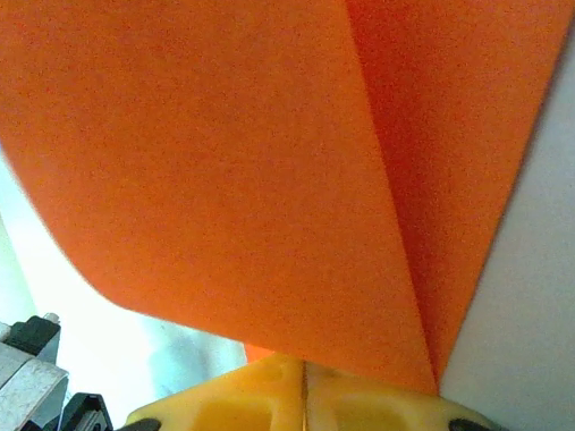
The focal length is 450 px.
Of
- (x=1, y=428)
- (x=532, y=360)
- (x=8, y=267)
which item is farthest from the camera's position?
(x=8, y=267)

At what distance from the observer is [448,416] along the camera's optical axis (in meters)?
0.064

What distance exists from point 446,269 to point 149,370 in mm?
208

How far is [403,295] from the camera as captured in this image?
65 millimetres

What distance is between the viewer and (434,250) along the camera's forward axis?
60 mm

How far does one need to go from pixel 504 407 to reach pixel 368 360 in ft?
0.068

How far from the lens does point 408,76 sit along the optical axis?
0.179 ft

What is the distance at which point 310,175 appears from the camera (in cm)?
6.1

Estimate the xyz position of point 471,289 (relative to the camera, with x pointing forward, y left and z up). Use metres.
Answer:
(0.058, -0.024, -0.010)

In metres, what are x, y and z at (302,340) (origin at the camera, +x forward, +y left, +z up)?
(0.074, -0.002, -0.021)

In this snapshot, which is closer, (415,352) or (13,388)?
(415,352)

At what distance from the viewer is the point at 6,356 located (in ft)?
0.353

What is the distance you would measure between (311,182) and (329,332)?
0.026 meters

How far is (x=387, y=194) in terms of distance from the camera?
2.43 inches

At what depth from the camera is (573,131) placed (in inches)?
1.68

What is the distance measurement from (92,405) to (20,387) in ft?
0.284

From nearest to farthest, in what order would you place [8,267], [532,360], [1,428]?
[532,360]
[1,428]
[8,267]

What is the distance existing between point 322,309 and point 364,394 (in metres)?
0.016

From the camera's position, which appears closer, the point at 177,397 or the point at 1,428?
the point at 177,397

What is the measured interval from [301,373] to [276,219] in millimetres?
31

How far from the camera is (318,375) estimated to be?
0.253 feet

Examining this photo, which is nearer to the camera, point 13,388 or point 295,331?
point 295,331

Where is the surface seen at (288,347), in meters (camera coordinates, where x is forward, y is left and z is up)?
(0.075, 0.000, -0.022)
